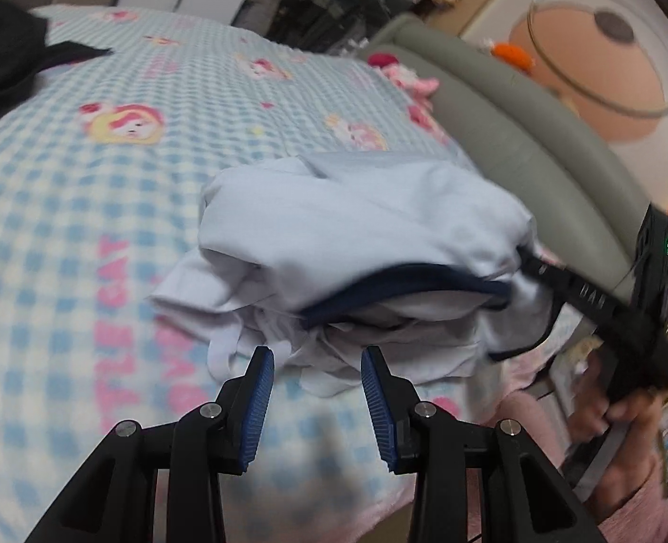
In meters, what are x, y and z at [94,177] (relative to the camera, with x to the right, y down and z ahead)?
(-0.196, -0.081, 0.173)

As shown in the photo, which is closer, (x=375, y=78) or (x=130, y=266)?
(x=130, y=266)

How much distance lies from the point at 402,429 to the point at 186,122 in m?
0.382

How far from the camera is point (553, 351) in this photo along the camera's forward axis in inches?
15.45

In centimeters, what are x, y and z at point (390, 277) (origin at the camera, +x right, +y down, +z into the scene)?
(2.8, 0.3, 14.4)

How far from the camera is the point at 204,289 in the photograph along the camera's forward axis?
152 millimetres

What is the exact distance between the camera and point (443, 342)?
0.694 feet

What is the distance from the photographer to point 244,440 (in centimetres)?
6.8

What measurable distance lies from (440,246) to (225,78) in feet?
1.856

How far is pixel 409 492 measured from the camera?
0.189 meters

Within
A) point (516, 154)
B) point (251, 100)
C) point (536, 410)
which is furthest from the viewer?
point (516, 154)

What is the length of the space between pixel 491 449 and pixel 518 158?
968 mm

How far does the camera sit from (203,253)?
6.16 inches

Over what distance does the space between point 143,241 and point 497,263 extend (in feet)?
0.765

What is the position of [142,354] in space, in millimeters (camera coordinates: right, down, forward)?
(-104, 45, 130)

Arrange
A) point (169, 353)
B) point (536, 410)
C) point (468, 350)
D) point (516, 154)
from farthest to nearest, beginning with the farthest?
point (516, 154)
point (536, 410)
point (468, 350)
point (169, 353)

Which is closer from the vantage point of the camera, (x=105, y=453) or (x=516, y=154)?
(x=105, y=453)

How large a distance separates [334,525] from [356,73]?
1.121m

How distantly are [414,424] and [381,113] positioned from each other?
0.803 meters

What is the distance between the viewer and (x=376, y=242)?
144 mm

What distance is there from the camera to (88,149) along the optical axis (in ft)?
0.606

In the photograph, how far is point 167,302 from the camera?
0.145 meters
